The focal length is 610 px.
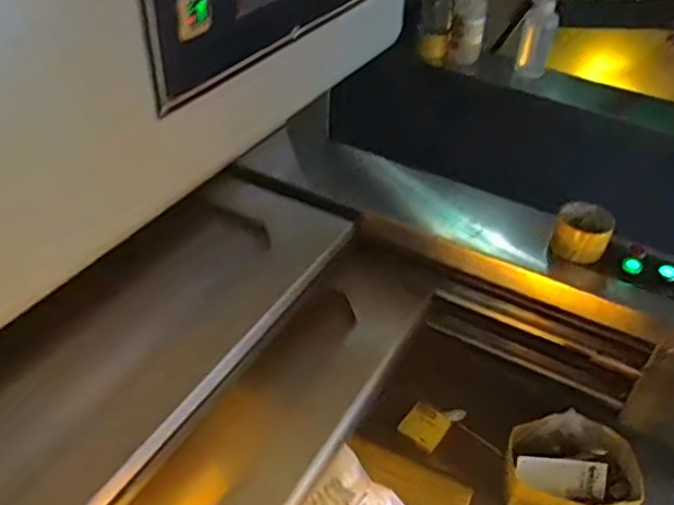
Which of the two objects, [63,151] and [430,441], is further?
[430,441]

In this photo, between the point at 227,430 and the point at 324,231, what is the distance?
356 mm

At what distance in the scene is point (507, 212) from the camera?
1077mm

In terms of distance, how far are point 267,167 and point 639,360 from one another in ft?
2.366

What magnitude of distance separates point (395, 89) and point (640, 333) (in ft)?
3.136

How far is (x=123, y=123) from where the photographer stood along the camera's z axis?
0.729 m

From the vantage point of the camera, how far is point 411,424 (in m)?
1.029

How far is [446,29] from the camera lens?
1.451 metres

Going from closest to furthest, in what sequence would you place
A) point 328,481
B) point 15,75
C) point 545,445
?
point 15,75, point 328,481, point 545,445

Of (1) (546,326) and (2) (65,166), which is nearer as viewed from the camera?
(2) (65,166)

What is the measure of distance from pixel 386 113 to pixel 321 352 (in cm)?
85.4

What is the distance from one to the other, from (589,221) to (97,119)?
706 mm

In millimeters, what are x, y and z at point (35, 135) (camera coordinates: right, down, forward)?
(-335, -130, 715)

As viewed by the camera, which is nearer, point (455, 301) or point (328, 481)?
point (328, 481)

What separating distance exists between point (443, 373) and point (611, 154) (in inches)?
34.42

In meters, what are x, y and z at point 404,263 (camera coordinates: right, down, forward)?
(0.111, 0.018, 1.007)

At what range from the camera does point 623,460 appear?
94.3cm

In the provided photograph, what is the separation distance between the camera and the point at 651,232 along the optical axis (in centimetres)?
168.0

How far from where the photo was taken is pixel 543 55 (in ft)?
4.636

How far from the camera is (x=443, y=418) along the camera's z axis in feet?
3.403

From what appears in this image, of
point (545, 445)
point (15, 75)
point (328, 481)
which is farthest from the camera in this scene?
point (545, 445)

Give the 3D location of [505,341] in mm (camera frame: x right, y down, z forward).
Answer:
(286, 152, 1021)

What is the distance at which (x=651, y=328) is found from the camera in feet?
2.824
